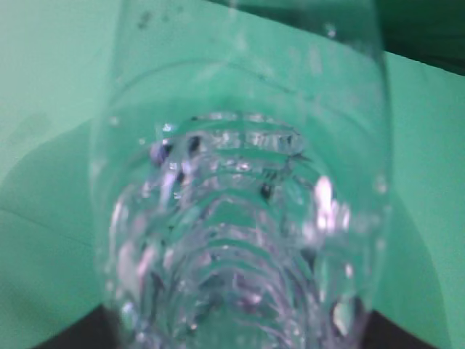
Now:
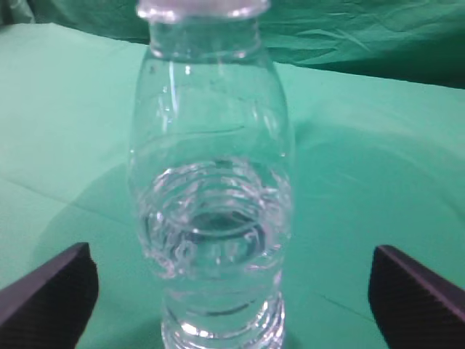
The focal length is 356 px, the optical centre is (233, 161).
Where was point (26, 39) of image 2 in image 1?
out of view
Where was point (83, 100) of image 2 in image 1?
out of view
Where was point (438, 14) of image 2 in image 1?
out of view
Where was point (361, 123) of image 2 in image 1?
[280, 99]
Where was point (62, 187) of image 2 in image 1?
out of view
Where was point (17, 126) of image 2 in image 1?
out of view
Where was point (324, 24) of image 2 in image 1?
out of view
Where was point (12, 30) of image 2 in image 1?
out of view
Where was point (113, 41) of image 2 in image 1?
out of view
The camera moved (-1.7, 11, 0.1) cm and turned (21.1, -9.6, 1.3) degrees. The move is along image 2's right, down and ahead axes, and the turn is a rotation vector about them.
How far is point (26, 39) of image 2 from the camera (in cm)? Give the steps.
In image 1: out of view, so can't triangulate
Estimated depth ~ 67.3 cm
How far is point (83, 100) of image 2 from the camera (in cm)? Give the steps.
In image 1: out of view, so can't triangulate
Estimated depth ~ 43.8 cm
